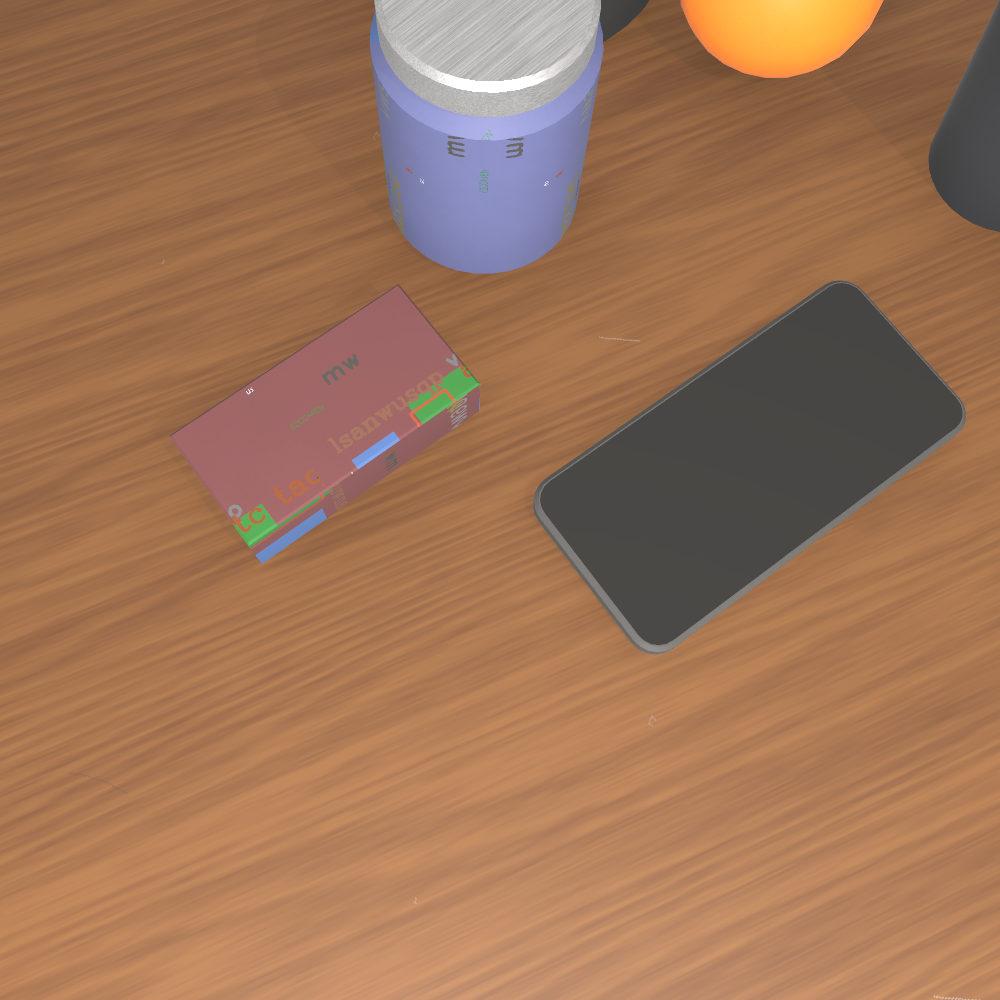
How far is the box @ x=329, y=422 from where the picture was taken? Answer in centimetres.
35.7

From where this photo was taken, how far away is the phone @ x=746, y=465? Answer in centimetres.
37.6

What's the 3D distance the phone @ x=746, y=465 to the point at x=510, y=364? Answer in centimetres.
9.1

